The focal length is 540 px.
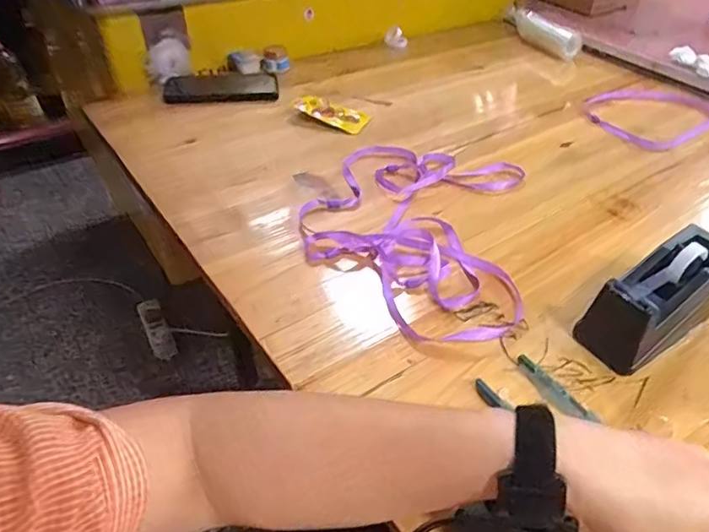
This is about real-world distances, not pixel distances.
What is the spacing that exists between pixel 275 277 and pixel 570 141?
467 millimetres

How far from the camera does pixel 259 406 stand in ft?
1.111

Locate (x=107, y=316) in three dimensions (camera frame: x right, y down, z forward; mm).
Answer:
(-705, 144, 1613)

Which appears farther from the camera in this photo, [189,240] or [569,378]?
[189,240]

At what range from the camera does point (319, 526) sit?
0.327 meters

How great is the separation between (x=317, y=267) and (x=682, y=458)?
1.147 ft

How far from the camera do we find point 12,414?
27.7cm

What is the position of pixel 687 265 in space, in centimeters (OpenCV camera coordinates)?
(27.9, 0.0, 43.1)

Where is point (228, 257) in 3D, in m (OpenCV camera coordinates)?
(-0.123, -0.009, 0.542)

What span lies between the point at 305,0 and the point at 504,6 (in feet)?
1.561

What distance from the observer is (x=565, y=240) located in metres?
0.563

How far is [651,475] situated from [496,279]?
0.257 metres

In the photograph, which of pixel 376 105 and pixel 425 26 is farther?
pixel 425 26

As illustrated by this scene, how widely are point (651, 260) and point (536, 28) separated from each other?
2.454ft

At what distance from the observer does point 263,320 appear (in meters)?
0.481

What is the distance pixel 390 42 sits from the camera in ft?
3.309

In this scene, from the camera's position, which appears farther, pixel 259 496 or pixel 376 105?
pixel 376 105

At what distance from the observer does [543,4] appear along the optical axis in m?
1.157

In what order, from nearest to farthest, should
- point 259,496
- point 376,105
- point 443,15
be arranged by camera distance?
point 259,496 < point 376,105 < point 443,15

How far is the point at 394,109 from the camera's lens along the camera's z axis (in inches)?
32.04

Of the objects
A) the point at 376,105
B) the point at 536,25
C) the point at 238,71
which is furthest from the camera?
the point at 536,25

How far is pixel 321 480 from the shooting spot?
1.020ft

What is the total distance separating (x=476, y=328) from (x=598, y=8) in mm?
971
